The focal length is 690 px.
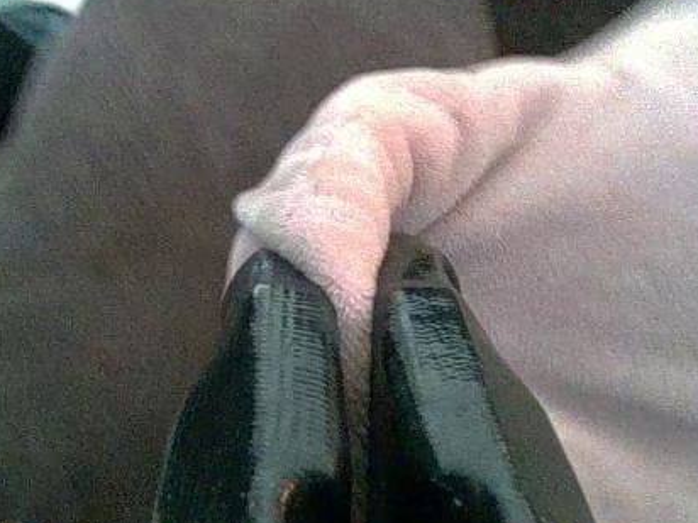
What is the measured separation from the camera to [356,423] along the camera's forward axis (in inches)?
2.88

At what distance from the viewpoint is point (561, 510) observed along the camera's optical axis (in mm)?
60

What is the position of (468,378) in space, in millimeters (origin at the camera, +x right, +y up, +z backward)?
(11, -11, -65)

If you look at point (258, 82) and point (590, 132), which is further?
point (258, 82)

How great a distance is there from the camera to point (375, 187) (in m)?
0.087

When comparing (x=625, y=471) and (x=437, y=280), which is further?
(x=625, y=471)

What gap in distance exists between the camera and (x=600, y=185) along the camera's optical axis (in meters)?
0.117

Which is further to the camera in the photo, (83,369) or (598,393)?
(83,369)

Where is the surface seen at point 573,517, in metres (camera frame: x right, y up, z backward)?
(0.018, -0.021, -0.060)

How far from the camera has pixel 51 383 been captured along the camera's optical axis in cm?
23.9

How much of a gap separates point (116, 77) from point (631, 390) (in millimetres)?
268

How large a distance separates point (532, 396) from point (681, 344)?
56 millimetres

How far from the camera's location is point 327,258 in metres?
0.076

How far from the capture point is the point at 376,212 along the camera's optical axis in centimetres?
8.5

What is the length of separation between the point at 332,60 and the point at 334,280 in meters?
0.283

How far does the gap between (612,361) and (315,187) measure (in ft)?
0.187

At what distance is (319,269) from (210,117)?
237 mm

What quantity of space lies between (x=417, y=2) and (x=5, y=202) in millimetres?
263

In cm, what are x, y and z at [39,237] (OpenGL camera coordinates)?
(-12.2, 0.9, -26.2)

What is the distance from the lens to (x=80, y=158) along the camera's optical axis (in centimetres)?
27.9

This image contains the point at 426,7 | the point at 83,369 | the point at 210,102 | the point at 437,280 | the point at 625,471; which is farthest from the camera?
the point at 426,7

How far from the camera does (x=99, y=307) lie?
24.9cm

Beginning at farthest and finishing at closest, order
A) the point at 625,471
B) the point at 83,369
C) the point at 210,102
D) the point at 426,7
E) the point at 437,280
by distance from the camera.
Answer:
the point at 426,7 > the point at 210,102 > the point at 83,369 > the point at 625,471 > the point at 437,280
